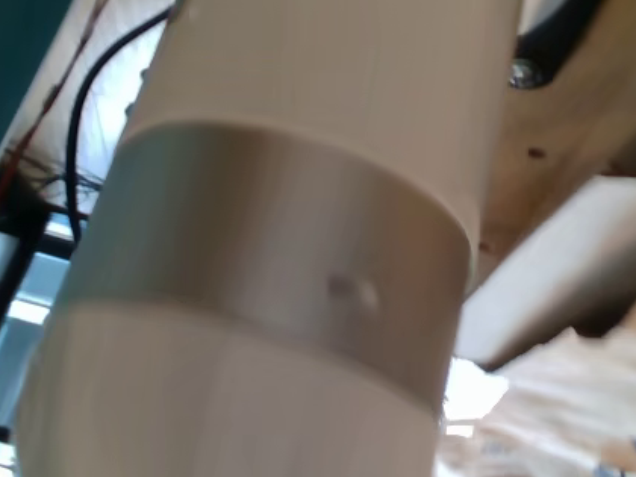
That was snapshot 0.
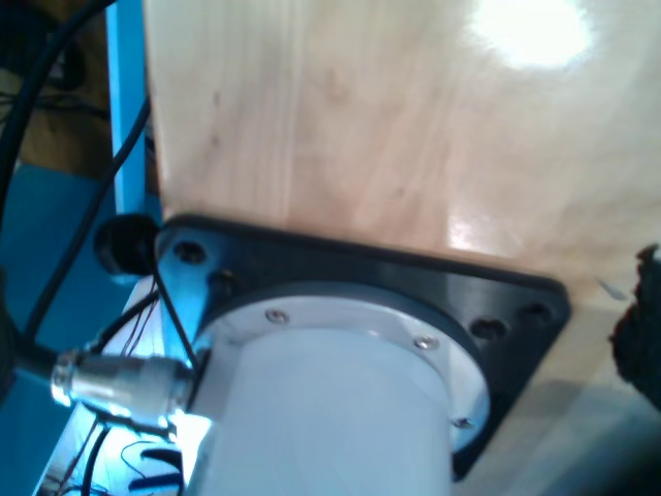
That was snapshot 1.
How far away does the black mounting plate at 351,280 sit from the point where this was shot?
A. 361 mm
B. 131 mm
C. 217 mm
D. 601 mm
C. 217 mm
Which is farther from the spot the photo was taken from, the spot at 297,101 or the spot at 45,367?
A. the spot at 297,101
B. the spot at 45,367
B. the spot at 45,367
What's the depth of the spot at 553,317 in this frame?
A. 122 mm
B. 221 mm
B. 221 mm
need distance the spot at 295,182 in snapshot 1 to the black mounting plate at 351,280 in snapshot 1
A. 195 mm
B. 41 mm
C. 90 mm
B. 41 mm
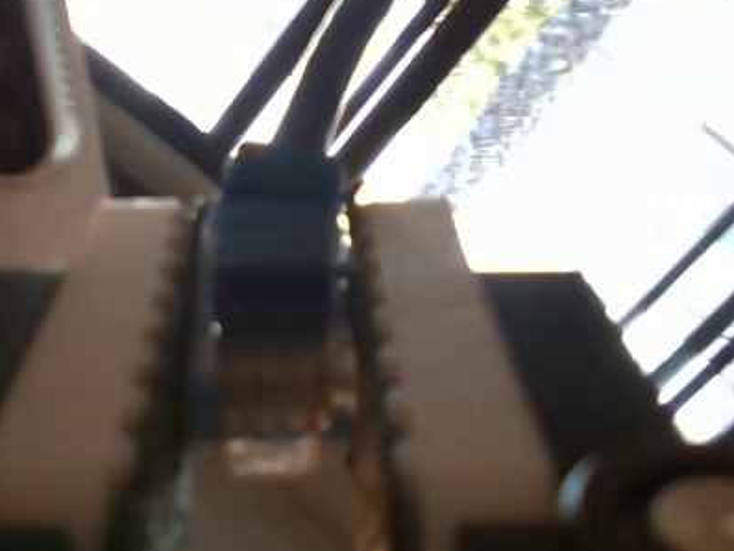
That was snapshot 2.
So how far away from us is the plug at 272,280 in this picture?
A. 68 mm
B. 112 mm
B. 112 mm
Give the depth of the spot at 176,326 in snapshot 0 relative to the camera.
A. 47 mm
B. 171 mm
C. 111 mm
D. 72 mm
B. 171 mm
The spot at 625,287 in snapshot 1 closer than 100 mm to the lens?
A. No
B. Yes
A. No
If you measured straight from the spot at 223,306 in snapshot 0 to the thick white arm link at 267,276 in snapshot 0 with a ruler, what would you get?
10 mm.
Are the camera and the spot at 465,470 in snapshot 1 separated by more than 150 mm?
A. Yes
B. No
A. Yes
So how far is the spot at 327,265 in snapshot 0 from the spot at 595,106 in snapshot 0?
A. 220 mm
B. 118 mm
A. 220 mm
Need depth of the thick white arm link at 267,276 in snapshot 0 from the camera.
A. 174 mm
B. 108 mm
A. 174 mm
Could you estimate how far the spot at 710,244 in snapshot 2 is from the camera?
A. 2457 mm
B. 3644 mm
B. 3644 mm
